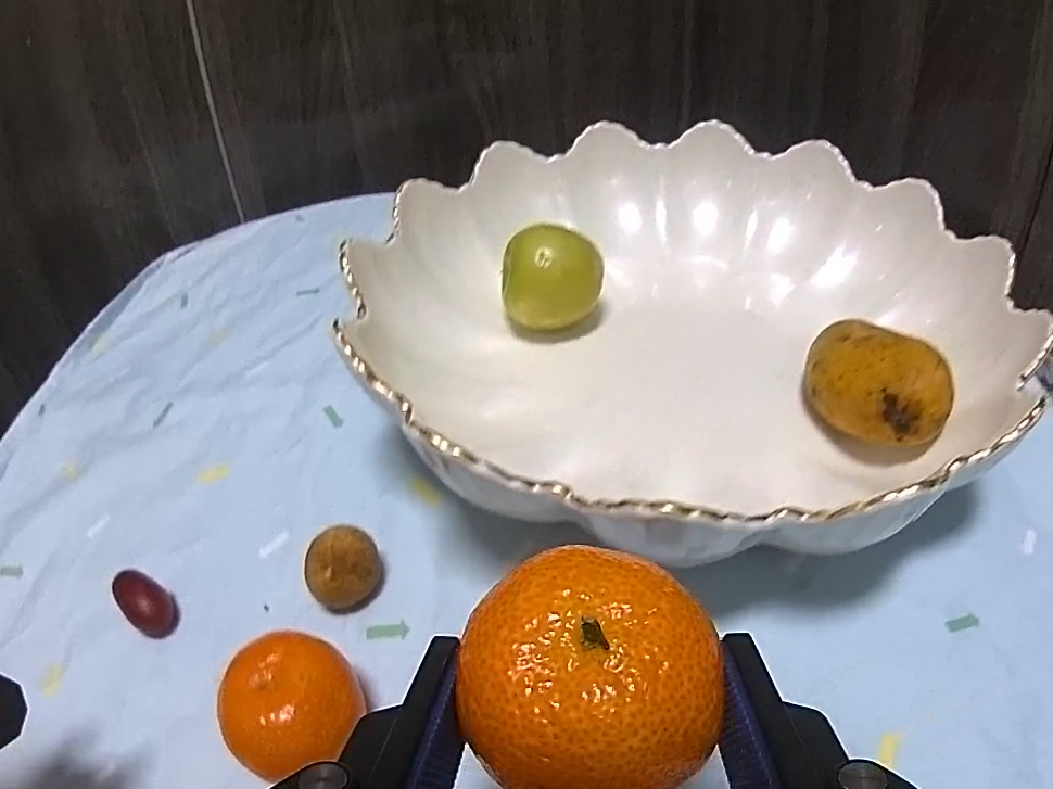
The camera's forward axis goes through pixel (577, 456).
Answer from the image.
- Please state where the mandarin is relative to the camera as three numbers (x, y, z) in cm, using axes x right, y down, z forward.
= (0.0, 2.9, 9.3)
